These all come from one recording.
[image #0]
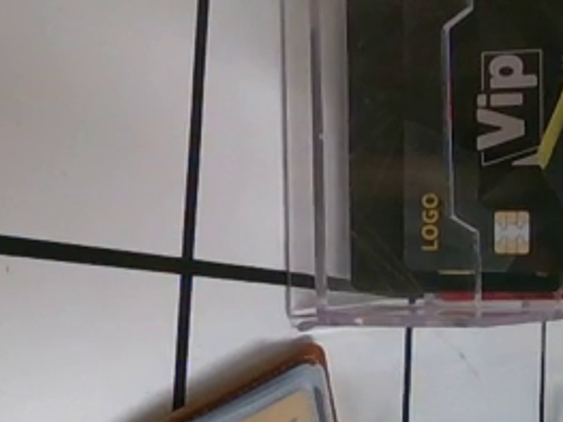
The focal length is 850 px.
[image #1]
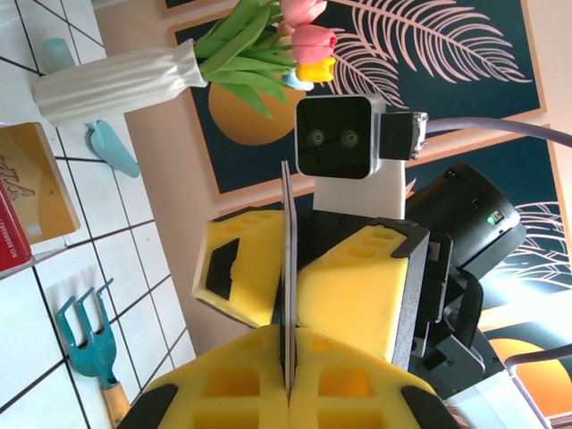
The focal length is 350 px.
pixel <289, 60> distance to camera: 38cm
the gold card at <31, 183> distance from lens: 26cm
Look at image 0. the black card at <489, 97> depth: 23cm
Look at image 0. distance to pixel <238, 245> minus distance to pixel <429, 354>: -7cm
